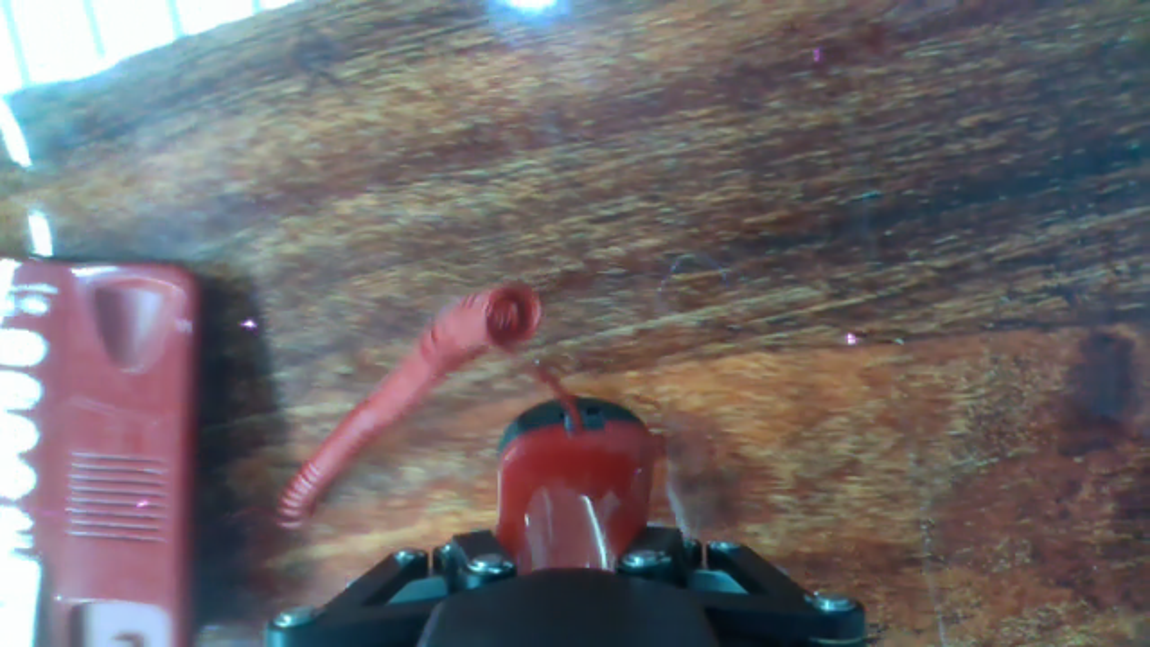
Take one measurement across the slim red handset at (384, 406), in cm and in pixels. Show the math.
True size ≈ 15.0 cm
Endpoints: (287, 486), (530, 289)
Apparent size = √((530 - 287)² + (486 - 289)²) = 313 px
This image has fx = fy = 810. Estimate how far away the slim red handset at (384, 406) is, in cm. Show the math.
Distance = focal length · true size / apparent size = 810 · 15.0 / 313 = 38.8 cm
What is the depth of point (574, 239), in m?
0.357
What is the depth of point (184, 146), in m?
0.373
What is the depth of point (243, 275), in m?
0.377
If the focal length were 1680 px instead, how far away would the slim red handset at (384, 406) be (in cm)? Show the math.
Distance = focal length · true size / apparent size = 1680 · 15.0 / 313 = 80.5 cm
